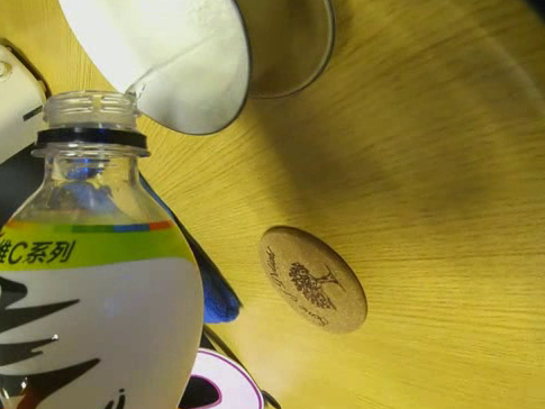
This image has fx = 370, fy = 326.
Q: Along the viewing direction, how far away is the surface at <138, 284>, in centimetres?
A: 6.7 cm.
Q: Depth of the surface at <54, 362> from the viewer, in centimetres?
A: 5.4 cm.
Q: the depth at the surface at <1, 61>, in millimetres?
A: 287 mm.
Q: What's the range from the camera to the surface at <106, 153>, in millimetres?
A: 77 mm.
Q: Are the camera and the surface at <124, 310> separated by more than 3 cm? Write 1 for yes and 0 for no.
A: 1
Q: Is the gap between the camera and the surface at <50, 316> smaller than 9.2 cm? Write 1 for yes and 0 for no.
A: 1
